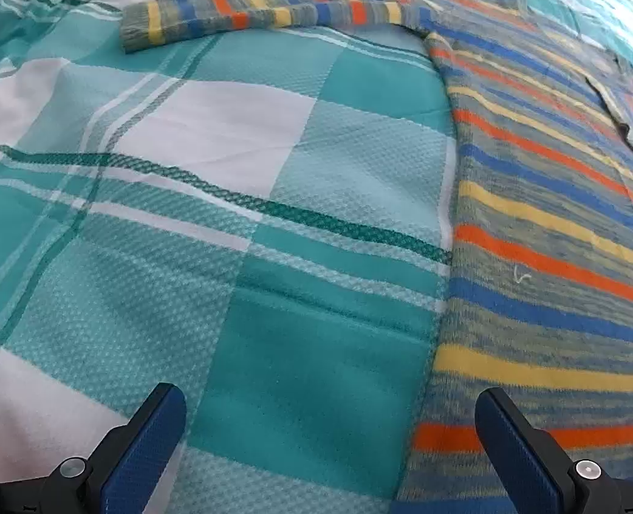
**Is the surface at (518, 54) less than 20 in out from the lens? (Y/N)**
Y

**Along the viewing direction, how far away is the surface at (545, 416)? Give it in inches. Round it.**
5 in

**The surface at (565, 116) — depth? Give it in inches. Round it.**
9 in

**What is the true 3D distance from the surface at (294, 182) to the surface at (565, 116)? Give it in inches. Round it.**
9 in

**The surface at (84, 141) is how far from the camera? Give it in inches. Round it.**
6 in

